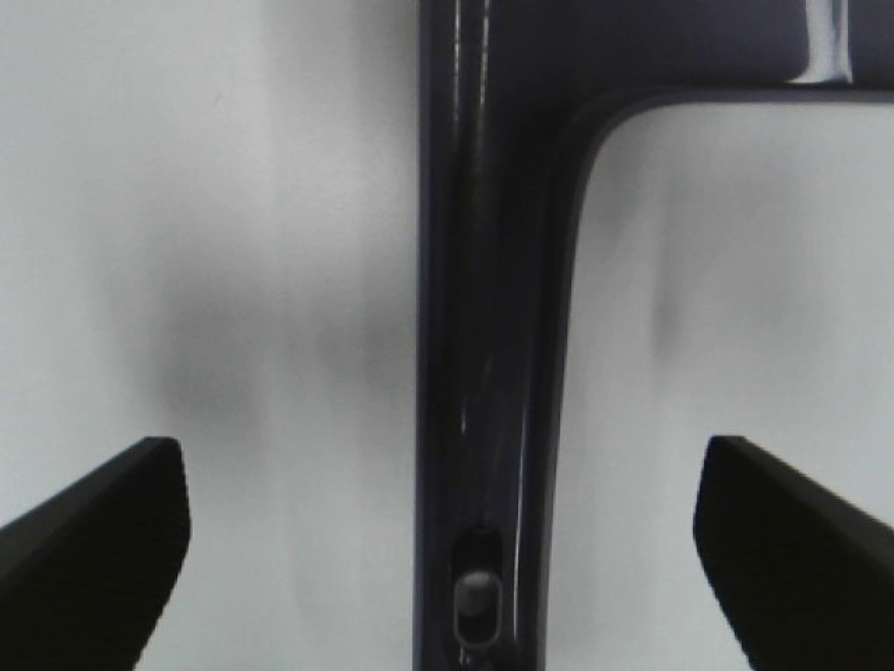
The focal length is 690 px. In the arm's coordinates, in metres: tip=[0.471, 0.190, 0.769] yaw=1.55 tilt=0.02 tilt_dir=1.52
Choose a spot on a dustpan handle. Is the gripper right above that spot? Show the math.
Dustpan handle: pixel (481, 351)
Where the gripper would land: (437, 378)
Gap right in the image: about 0.010 m
Gap up in the image: about 0.007 m
Image right, in the arm's axes = (cos(yaw), sin(yaw)) = (cos(1.55), sin(1.55)) = (0.021, 1.000)
Image up, in the arm's axes = (-sin(yaw), cos(yaw)) = (-1.000, 0.021)
Move = gap right * image right + gap up * image up = 0.010 * (0.021, 1.000) + 0.007 * (-1.000, 0.021) = (-0.007, 0.010) m
Target = tip + move = (0.471, 0.190) + (-0.007, 0.010) = (0.464, 0.200) m
Length of the move = sqrt((-0.007)^2 + 0.010^2) = 0.012 m
Lined up (within 0.02 m)? 0.012 < 0.02, so yes
